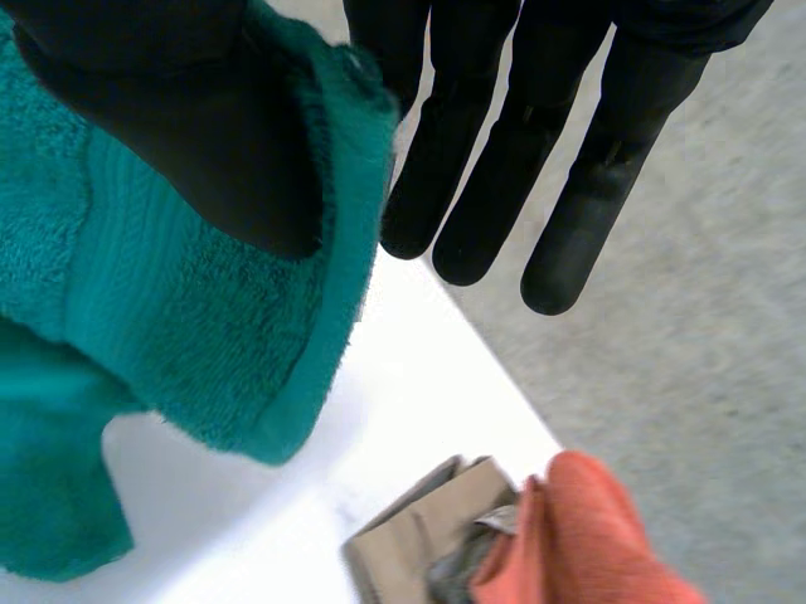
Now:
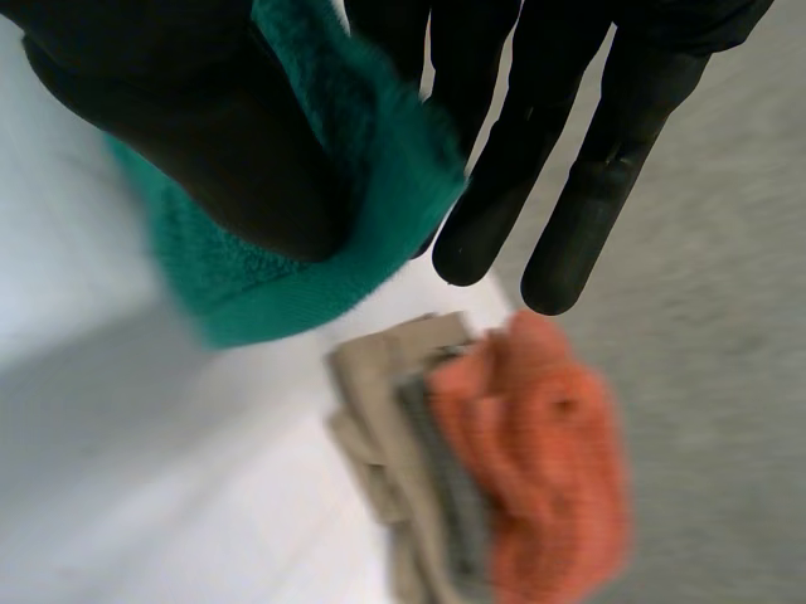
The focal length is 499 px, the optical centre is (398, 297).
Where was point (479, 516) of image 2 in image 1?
out of view
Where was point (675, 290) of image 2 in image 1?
[720, 383]
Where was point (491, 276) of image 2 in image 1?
[512, 385]
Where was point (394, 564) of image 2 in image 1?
out of view
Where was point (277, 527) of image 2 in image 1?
out of view
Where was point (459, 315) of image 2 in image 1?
[490, 462]
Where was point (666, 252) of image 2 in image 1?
[702, 343]
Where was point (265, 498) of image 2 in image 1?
out of view
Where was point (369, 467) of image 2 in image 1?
out of view
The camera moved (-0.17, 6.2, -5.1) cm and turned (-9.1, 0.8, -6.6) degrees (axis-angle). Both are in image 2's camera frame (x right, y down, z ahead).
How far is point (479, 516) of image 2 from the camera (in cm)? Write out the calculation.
Match in image 1: out of view, so can't triangulate
Estimated depth ~ 36.1 cm
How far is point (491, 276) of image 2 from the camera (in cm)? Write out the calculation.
Match in image 1: (512, 385)
Lens distortion: small
With the camera's turn undone = (512, 385) rotated by (9.1, -0.8, 6.6) degrees = (497, 317)
Disparity in y = 317 - 276 = 41 px
Pixels from centre = 317 - 297 = 20 px
Depth = (focal length * move down - pixels from centre * move ahead) / disparity = (499 * 6.2 - 20 * (-5.1)) / 41 = (3093.8 - (-102)) / 41 = 3195.8 / 41 = 77.9 cm
